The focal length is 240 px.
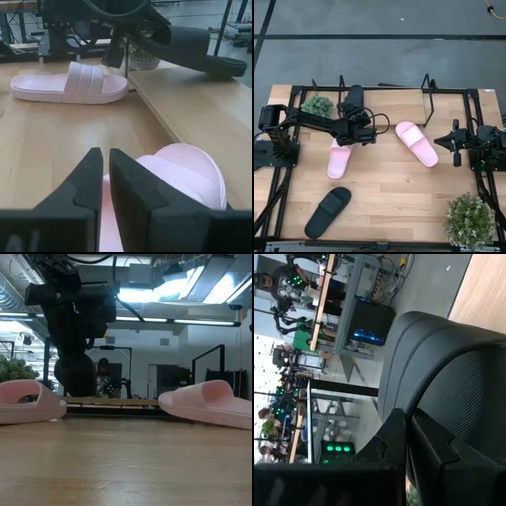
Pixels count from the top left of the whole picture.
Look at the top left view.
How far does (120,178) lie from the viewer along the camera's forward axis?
0.293ft

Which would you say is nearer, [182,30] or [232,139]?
[232,139]

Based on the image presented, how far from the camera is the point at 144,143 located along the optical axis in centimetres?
40.5

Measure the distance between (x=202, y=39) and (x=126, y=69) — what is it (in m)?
0.20

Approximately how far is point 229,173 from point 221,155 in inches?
1.19

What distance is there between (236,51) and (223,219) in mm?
3947

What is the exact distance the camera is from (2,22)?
207.8 centimetres

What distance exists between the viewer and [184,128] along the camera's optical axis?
0.37 metres

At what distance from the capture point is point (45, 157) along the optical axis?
35.8cm

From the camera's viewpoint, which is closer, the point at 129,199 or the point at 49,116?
the point at 129,199

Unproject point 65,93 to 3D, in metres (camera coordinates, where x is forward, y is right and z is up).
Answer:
(0.476, -0.123, 0.066)

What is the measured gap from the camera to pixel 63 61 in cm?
69.1

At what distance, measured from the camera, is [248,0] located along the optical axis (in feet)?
12.54

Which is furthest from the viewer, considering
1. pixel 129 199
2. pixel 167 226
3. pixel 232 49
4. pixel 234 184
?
pixel 232 49

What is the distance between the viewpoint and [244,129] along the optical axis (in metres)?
0.38

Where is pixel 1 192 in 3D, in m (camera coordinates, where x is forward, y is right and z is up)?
(0.298, -0.164, -0.088)

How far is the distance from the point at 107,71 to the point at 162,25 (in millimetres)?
240

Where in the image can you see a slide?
[194, 49]
